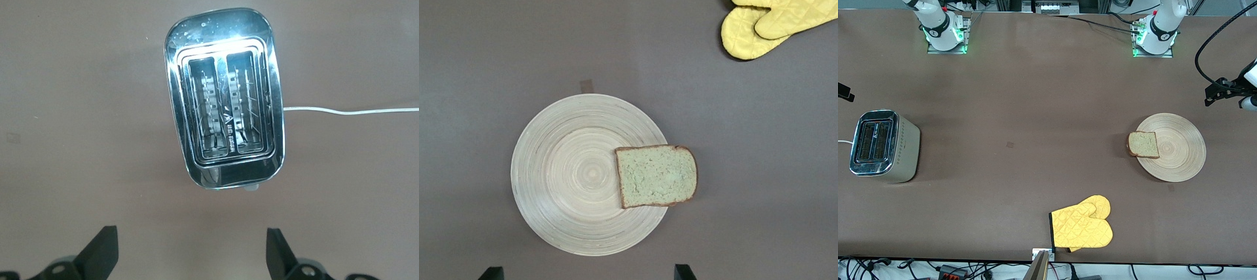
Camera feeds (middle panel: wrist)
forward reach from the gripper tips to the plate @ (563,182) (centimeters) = 39.6
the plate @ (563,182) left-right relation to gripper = left
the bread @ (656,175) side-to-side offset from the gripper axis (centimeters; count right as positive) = 9.5
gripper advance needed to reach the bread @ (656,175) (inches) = 13.9
